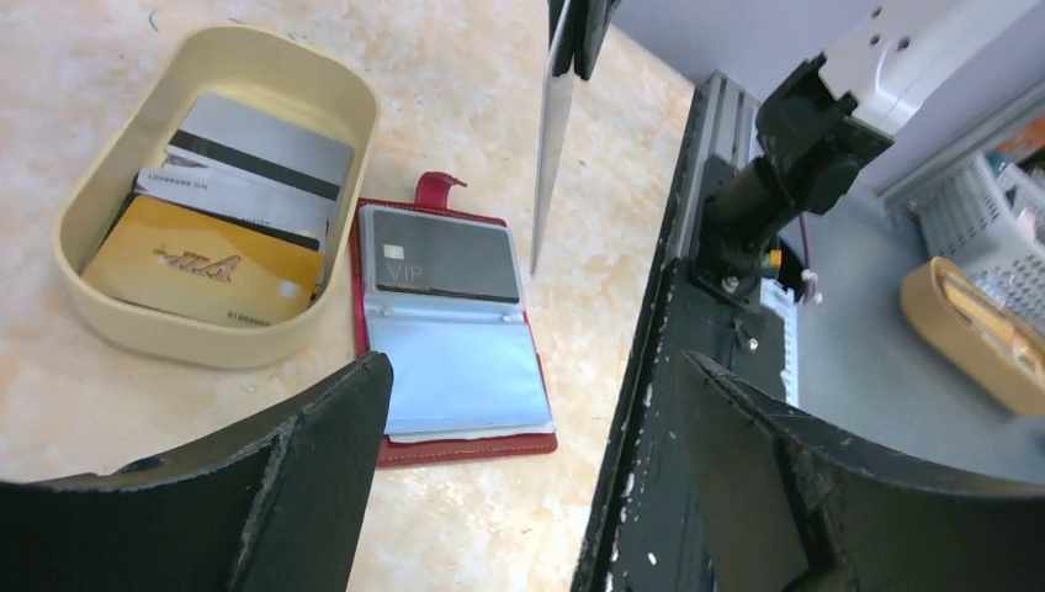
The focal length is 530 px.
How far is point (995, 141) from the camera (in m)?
0.648
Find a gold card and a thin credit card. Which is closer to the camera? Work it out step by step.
Gold card: at (182, 264), depth ≈ 23.5 cm
Thin credit card: at (440, 255), depth ≈ 30.9 cm
Compare the depths: 23.5 < 30.9
Answer: gold card
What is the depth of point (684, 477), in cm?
32.2
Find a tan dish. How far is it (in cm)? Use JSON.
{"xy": [985, 339], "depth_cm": 52.7}
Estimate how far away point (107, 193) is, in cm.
22.8
